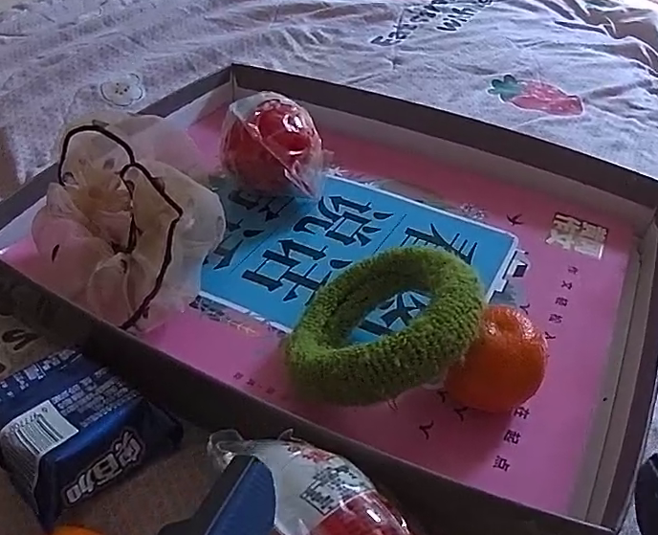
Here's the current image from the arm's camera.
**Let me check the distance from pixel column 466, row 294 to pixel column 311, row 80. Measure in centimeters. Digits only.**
23.4

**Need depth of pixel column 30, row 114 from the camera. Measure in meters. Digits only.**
0.371

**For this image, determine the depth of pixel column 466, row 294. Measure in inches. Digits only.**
7.4

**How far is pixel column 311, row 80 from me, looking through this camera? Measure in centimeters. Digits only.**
37.2

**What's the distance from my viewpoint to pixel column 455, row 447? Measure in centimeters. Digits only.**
19.4

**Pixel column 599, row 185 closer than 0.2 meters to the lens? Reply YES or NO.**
NO.

